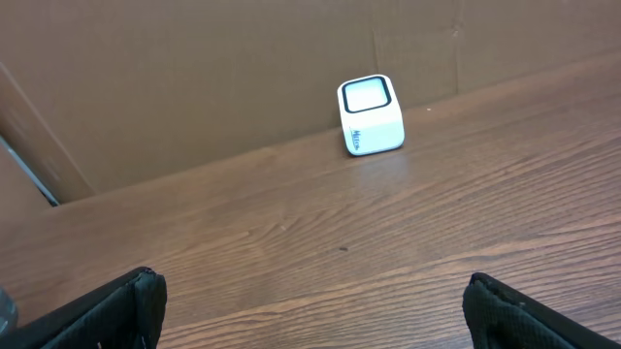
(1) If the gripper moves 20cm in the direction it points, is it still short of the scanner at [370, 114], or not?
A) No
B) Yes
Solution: B
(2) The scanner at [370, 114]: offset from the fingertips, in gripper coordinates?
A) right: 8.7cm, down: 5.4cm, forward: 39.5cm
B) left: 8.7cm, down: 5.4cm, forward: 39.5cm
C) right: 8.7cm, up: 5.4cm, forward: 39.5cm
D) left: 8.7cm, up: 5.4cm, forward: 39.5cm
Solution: A
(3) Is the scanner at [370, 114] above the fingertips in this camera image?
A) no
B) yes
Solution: B
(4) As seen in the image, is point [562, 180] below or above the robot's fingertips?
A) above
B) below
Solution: A
